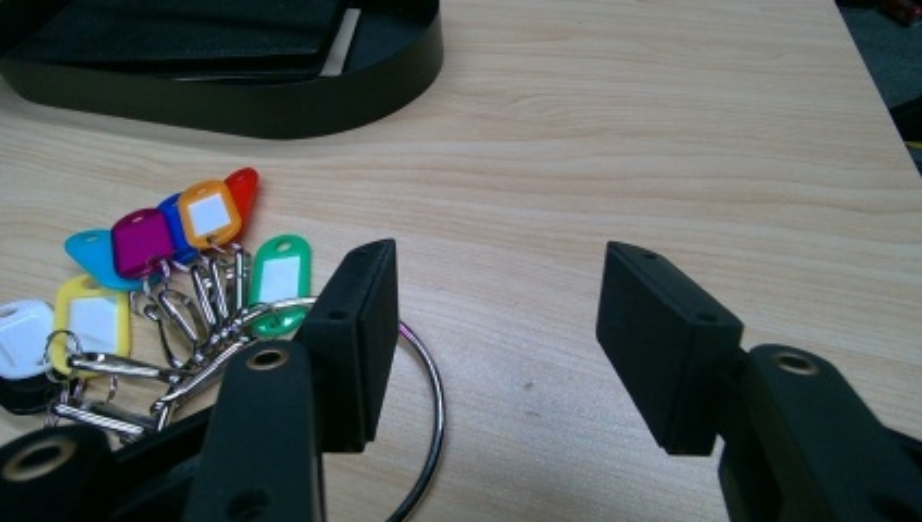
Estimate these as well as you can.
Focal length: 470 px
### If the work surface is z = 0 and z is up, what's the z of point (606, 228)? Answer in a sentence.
Relative to the work surface, the height of point (606, 228) is 0 millimetres.

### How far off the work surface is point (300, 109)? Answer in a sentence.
Measured up from the work surface, point (300, 109) is at 16 millimetres.

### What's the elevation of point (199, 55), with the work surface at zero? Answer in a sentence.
Relative to the work surface, the height of point (199, 55) is 21 millimetres.

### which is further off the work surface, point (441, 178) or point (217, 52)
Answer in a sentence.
Of point (441, 178) and point (217, 52), point (217, 52) is higher.

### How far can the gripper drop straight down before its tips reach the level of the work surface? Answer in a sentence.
The tool tip's height over the work surface is 49 millimetres.

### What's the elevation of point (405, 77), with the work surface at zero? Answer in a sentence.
Measured up from the work surface, point (405, 77) is at 16 millimetres.

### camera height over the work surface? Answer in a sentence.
The lens's height over the work surface is 140 millimetres.

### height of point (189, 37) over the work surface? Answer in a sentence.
Point (189, 37) is 23 millimetres above the work surface.

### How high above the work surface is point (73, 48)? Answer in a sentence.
Point (73, 48) is 21 millimetres above the work surface.

